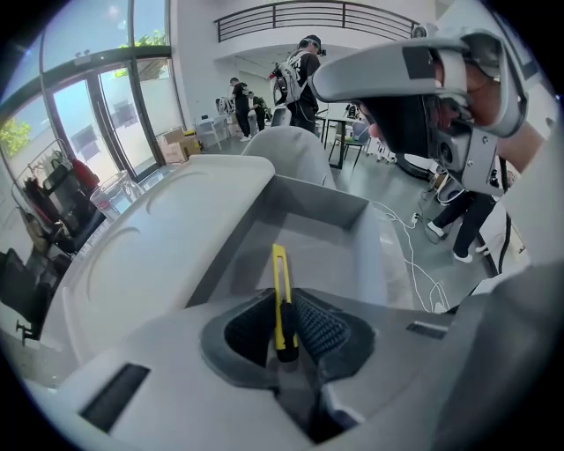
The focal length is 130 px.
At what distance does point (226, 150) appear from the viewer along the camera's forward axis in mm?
2496

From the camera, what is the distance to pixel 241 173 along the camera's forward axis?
0.476 feet

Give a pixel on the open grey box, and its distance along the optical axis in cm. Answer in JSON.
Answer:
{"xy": [357, 216], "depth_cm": 15.8}

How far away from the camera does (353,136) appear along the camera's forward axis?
5.686ft

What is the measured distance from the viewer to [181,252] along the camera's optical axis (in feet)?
0.259

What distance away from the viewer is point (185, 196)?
120 millimetres

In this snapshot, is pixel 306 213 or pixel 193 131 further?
pixel 193 131

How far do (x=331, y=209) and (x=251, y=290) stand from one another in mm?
136

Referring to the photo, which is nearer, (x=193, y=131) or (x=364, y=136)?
(x=364, y=136)

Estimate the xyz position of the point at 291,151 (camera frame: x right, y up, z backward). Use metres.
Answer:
(0.034, 0.263, -0.434)

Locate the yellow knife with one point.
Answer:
(279,269)

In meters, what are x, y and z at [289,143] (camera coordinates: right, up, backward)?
(0.028, 0.289, -0.423)

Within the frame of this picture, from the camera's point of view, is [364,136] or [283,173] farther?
[364,136]

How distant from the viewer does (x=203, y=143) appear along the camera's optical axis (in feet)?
8.257

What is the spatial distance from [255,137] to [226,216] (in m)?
0.467

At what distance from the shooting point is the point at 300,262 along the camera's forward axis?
0.144 meters

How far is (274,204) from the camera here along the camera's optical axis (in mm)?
196

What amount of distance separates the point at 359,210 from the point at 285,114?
1.457 meters

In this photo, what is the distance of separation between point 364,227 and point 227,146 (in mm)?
3361
